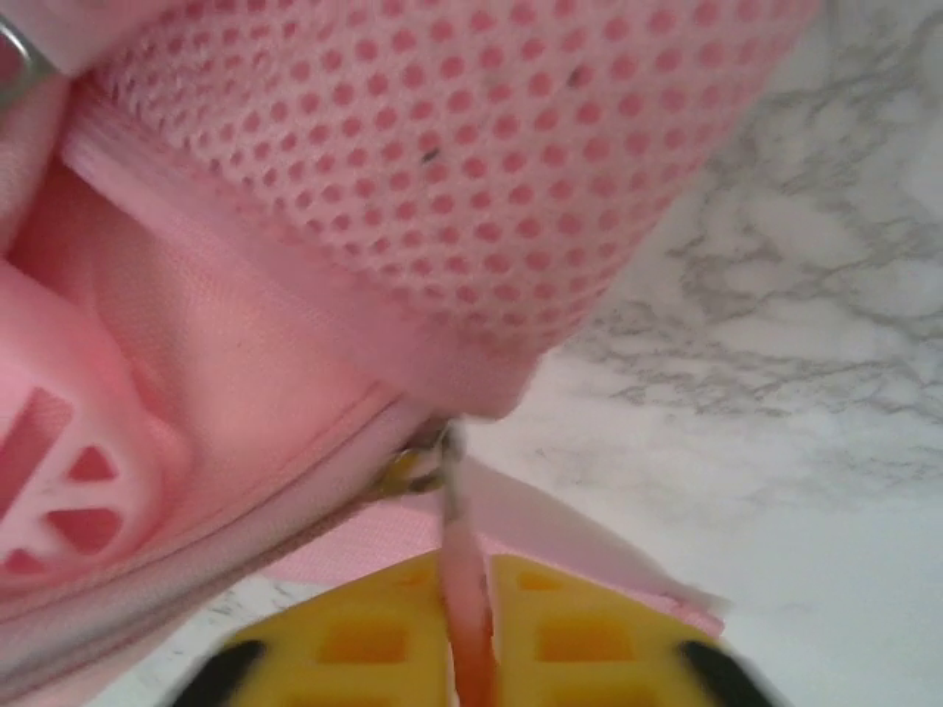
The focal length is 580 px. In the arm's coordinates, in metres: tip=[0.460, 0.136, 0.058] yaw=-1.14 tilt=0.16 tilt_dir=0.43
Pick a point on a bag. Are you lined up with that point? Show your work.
Bag: pixel (318, 258)
Spot straight below the gripper: (475, 455)
Gap right in the picture ≈ -0.022 m
Gap up in the picture ≈ 0.051 m
Picture right, in the arm's axes = (cos(yaw), sin(yaw)) = (cos(-1.14), sin(-1.14)) = (0.418, -0.909)
Picture up, in the arm's axes = (-sin(yaw), cos(yaw)) = (0.909, 0.418)
Move = gap right × picture right + gap up × picture up = -0.022 × (0.418, -0.909) + 0.051 × (0.909, 0.418) = (0.037, 0.041) m
New position = tip + move = (0.460, 0.136) + (0.037, 0.041) = (0.497, 0.177) m
Length of the move = √(0.037² + 0.041²) = 0.055 m
Lined up (within 0.02 m)? 0.055 ≥ 0.02, so no
